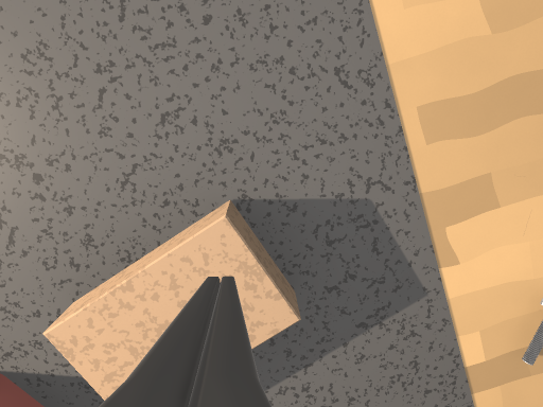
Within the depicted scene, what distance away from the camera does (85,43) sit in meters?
0.17

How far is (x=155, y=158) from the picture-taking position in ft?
0.59

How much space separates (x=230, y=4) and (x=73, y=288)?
0.16m

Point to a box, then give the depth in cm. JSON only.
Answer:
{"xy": [163, 290], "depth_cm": 16.2}

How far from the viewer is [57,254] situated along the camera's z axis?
7.39 inches

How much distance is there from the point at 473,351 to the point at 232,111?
0.19 m

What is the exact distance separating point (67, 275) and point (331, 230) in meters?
0.14

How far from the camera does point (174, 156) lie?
179 mm

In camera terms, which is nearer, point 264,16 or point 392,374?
point 264,16

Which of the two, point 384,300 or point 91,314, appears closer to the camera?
point 91,314

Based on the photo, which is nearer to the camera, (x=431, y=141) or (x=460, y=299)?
(x=431, y=141)

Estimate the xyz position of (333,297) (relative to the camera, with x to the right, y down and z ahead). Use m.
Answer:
(0.034, 0.051, 0.200)

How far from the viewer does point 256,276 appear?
16.3cm

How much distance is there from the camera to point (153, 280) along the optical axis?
0.528 ft

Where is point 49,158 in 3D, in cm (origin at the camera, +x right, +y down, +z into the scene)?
(-10.7, -2.2, 17.6)

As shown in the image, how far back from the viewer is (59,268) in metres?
0.19

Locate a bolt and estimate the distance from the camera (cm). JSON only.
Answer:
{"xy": [535, 346], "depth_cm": 20.3}

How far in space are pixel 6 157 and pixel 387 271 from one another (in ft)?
0.66

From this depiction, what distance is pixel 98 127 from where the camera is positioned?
0.17 meters
